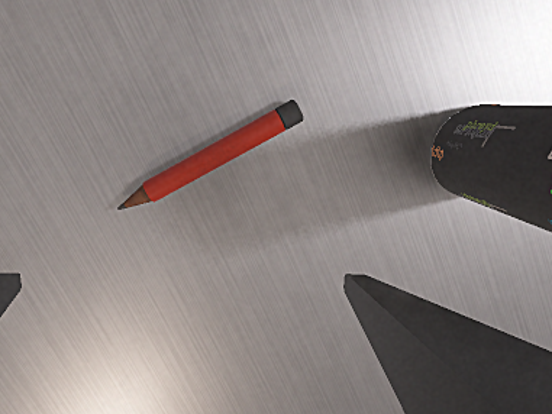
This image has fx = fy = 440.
| estimated 3D distance, the marker at (216, 154) to the surface at (271, 369) | 153 millimetres |
| nearest pick (the marker at (216, 154), the surface at (271, 369)) | the marker at (216, 154) |
| 3D distance between the surface at (461, 262) and the surface at (80, 110) | 250 millimetres |
| the surface at (80, 110) distance from lens | 237 millimetres |
| the surface at (461, 262) z-depth | 295 millimetres |
| straight-line distance the surface at (297, 67) to the surface at (41, 406) | 278 millimetres |
